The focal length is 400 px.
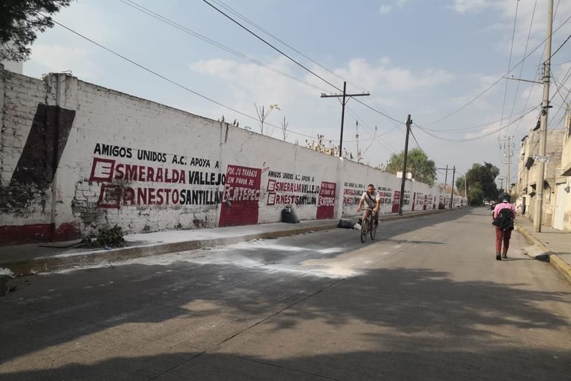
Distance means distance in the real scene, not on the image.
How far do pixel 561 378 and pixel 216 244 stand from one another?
8331 millimetres

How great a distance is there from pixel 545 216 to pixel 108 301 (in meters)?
30.8

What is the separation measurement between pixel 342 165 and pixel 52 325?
21.4 meters

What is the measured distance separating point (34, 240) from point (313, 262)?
5.69 m

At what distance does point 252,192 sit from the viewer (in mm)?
15594

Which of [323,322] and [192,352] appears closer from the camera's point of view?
[192,352]

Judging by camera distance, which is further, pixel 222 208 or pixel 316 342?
pixel 222 208

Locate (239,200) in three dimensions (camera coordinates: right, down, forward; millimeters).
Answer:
(-1682, 363, 14812)

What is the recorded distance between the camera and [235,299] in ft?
17.9

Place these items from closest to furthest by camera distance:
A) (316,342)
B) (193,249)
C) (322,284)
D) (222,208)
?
(316,342) → (322,284) → (193,249) → (222,208)

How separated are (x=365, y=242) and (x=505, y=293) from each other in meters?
6.46

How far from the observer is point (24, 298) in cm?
506

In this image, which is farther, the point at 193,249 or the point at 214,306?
the point at 193,249

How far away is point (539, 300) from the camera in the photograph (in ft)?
20.4

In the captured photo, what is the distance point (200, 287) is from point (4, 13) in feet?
16.6

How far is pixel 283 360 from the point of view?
3.57m

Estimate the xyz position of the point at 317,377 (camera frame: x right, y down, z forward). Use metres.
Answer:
(0.26, 1.52, 3.26)

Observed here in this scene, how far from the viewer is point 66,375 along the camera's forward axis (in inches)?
122

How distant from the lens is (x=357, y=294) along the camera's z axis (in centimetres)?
595

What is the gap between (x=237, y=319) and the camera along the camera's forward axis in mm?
4621

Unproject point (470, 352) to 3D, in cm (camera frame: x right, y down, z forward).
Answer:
(182, 159, 394)

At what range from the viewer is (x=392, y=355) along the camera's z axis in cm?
377

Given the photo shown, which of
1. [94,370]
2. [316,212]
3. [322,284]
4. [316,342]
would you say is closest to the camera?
[94,370]
